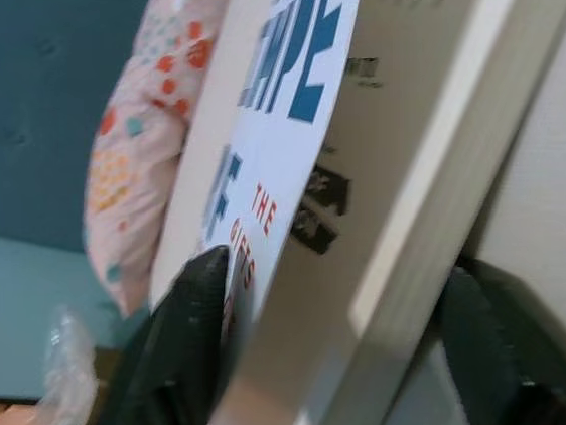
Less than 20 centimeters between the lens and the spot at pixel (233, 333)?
Yes.
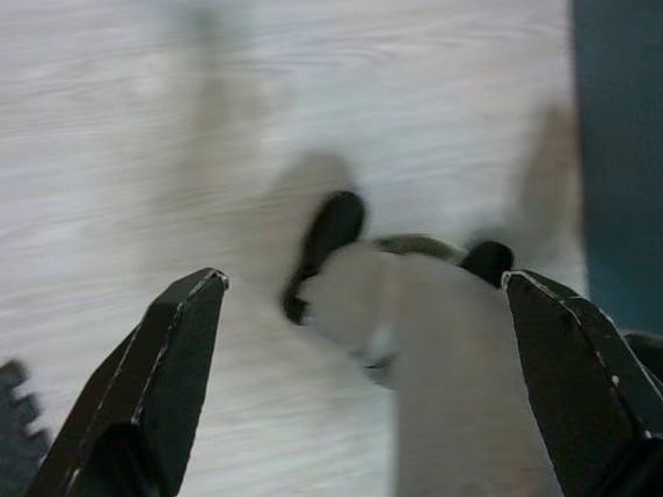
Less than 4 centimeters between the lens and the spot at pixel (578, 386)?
No.
